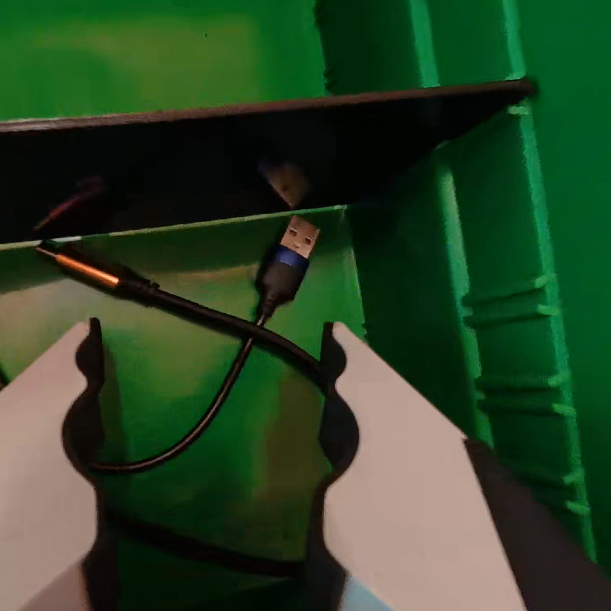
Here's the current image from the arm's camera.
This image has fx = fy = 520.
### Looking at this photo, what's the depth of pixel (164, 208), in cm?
Around 15.5 cm.

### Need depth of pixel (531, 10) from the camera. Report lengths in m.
Around 0.135 m.

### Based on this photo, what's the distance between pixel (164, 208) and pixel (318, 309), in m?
Around 0.067 m.

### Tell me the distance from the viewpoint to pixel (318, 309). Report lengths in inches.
Around 7.6 in.

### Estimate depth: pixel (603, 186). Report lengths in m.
Around 0.122 m.

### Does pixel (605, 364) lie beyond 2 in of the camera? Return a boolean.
True

